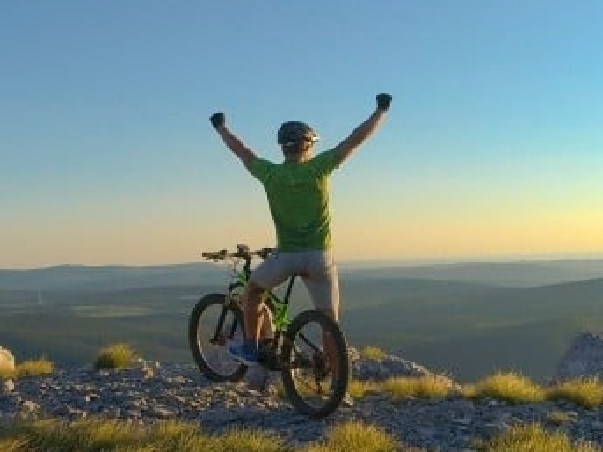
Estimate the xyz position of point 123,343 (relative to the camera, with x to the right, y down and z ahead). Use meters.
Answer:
(-3.51, 2.33, 14.39)

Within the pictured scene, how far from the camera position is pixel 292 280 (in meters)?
9.13

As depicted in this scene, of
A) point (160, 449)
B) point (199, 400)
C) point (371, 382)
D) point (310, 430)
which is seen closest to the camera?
point (160, 449)

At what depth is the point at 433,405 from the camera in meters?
10.6

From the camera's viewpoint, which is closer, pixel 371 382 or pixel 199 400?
pixel 199 400

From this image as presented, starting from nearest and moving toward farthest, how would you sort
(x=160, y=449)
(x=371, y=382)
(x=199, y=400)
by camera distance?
(x=160, y=449)
(x=199, y=400)
(x=371, y=382)

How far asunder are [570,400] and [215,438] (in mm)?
6621

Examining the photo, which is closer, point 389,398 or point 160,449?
point 160,449

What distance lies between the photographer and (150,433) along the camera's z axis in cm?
689

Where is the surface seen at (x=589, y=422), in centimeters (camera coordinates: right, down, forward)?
(370, 257, 1004)

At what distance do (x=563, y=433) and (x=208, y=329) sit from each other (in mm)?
4839

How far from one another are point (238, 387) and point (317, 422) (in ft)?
7.91

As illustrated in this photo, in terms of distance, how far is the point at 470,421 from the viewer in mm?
9532

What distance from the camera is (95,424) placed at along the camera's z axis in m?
6.90

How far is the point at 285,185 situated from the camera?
862 cm

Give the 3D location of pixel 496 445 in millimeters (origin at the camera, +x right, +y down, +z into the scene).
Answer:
(1906, 2183, 7545)

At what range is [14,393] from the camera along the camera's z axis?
399 inches

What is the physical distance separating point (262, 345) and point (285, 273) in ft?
3.98

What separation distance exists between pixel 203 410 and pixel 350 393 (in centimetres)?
250

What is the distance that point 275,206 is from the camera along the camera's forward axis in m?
8.80

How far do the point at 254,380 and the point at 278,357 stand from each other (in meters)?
1.00

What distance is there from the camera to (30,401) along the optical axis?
31.0 feet

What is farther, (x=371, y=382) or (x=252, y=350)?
(x=371, y=382)
